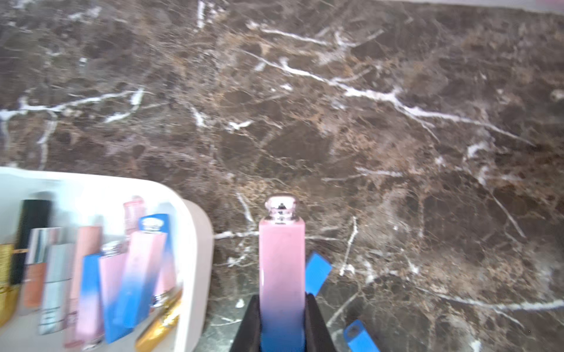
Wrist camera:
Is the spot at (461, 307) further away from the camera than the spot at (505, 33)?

no

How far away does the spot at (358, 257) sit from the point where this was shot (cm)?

19.5 centimeters

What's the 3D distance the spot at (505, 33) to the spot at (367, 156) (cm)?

21.2 centimeters

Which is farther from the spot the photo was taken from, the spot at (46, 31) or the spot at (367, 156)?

the spot at (46, 31)

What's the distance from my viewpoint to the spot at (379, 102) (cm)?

22.1 centimeters

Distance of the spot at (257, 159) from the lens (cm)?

21.9 centimeters

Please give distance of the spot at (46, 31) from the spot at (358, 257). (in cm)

47.8 centimeters

